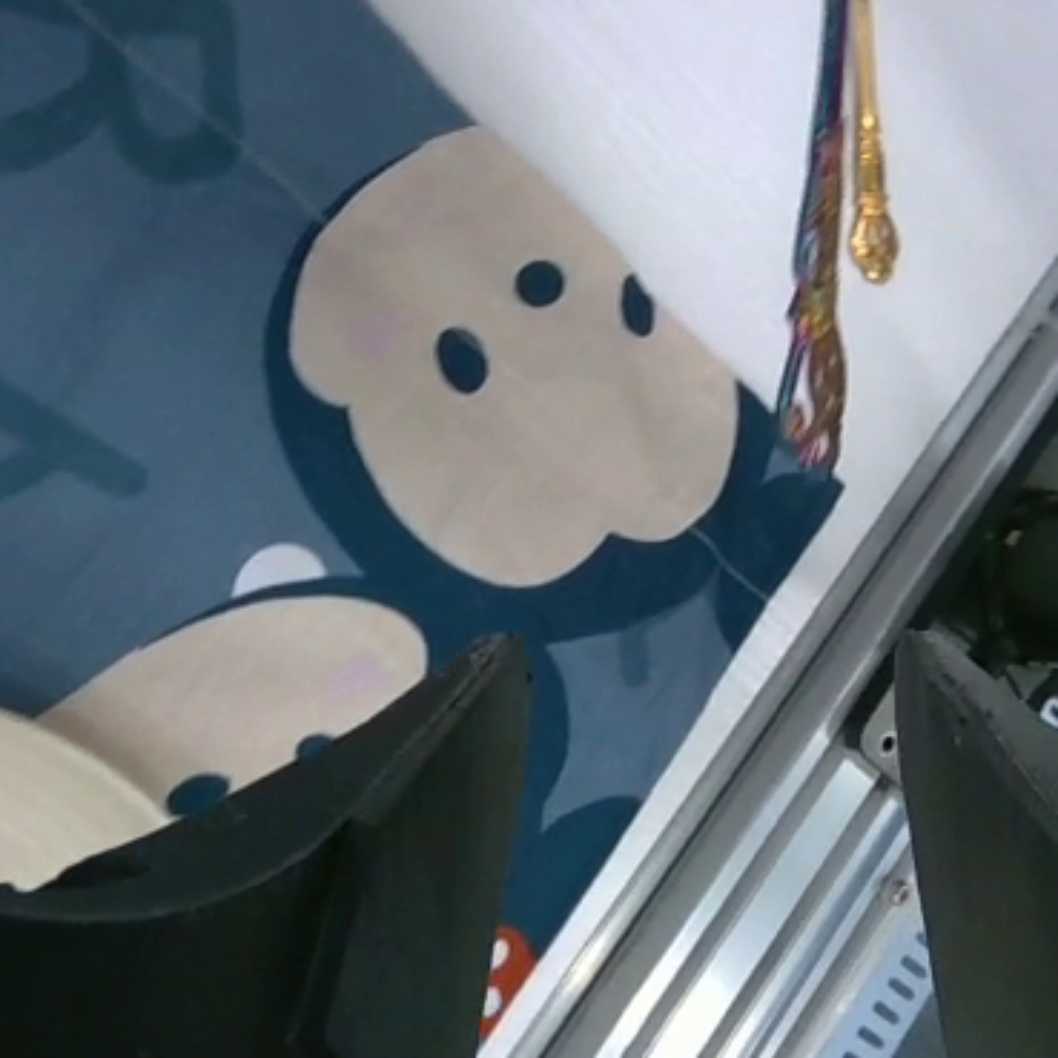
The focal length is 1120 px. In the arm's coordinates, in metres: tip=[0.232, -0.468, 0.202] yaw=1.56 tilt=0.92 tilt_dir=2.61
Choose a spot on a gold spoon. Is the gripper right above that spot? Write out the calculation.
Gold spoon: pixel (873, 230)
Going straight down, the gripper lands at: (354, 529)
Gap right in the image: about 0.180 m
Gap up in the image: about 0.091 m
Image right, in the arm's axes = (cos(yaw), sin(yaw)) = (cos(1.56), sin(1.56)) = (0.011, 1.000)
Image up, in the arm's axes = (-sin(yaw), cos(yaw)) = (-1.000, 0.011)
Move = gap right * image right + gap up * image up = 0.180 * (0.011, 1.000) + 0.091 * (-1.000, 0.011) = (-0.089, 0.181) m
Target = tip + move = (0.232, -0.468) + (-0.089, 0.181) = (0.143, -0.287) m
Distance to move = sqrt((-0.089)^2 + 0.181^2) = 0.202 m
Lined up (within 0.02 m)? 0.202 >= 0.02, so no
